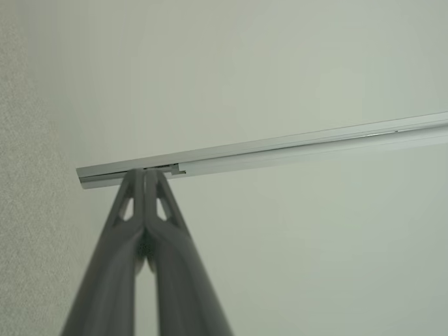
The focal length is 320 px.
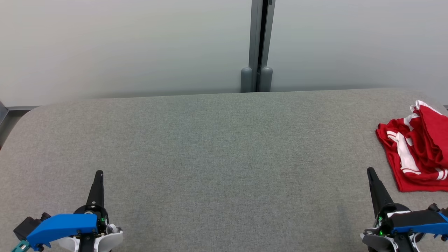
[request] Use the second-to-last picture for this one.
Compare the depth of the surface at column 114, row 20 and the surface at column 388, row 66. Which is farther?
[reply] the surface at column 388, row 66
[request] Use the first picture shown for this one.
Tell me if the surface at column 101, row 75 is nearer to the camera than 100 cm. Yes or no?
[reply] yes
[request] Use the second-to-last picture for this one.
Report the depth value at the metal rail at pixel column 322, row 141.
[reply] roughly 75.4 cm
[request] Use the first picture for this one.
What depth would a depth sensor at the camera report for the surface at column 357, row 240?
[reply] roughly 88.2 cm
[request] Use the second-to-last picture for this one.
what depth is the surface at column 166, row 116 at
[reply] roughly 67.9 cm
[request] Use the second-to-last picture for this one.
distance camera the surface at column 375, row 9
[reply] roughly 64.6 cm
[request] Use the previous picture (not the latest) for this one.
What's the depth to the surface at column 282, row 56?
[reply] roughly 65.8 cm
